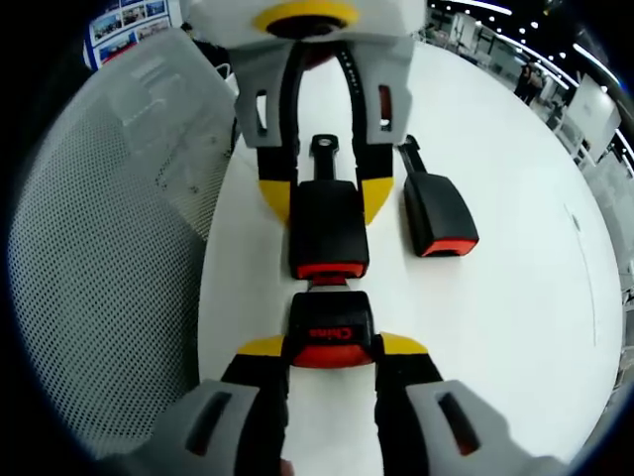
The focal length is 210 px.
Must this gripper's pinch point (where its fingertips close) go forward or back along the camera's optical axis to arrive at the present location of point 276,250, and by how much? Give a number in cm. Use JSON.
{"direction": "forward", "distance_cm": 3.3}

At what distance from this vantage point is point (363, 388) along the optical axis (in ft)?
0.380

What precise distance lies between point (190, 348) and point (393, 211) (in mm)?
215

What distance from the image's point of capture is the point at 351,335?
0.104 metres

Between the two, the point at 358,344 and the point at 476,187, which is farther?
the point at 476,187

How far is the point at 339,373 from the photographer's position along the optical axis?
0.121 m

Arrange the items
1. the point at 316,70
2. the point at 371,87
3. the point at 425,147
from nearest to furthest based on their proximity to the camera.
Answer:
the point at 371,87 < the point at 425,147 < the point at 316,70

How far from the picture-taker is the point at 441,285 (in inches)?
5.76

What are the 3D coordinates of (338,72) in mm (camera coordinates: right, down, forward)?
(29, -349, 326)

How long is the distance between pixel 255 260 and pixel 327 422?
5.21 inches

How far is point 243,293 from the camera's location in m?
0.143

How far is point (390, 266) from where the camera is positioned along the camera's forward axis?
0.153m

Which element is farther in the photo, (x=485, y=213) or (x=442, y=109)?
(x=442, y=109)

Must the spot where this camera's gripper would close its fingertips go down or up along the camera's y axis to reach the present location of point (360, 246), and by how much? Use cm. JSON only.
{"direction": "up", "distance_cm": 6.0}

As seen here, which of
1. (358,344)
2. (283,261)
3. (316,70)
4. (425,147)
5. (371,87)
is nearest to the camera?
(371,87)

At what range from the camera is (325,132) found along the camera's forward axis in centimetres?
22.2

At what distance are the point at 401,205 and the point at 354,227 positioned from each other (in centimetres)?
7.0

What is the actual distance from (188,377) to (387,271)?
0.189m

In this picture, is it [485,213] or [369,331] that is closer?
[369,331]

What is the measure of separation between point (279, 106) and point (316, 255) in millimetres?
88

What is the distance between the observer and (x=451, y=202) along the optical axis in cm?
14.5

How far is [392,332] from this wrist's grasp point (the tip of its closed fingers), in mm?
45

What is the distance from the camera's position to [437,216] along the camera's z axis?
0.138m

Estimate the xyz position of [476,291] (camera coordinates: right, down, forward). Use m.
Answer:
(0.132, 0.041, 0.143)

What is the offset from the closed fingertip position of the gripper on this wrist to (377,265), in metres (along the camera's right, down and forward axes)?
(0.036, -0.045, 0.028)

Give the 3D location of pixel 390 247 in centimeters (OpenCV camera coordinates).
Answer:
(5.3, 0.3, 16.0)

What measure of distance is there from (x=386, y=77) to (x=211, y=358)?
0.206 meters
